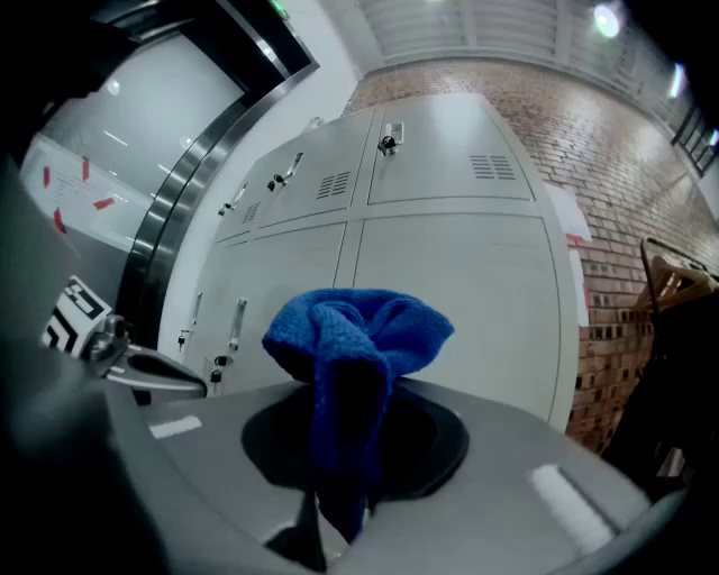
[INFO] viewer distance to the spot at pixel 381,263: 22.3 centimetres
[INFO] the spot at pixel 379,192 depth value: 26.1 centimetres
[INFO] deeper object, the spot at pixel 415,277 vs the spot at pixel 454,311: the spot at pixel 415,277
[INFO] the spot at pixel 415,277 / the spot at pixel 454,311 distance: 6.0 centimetres
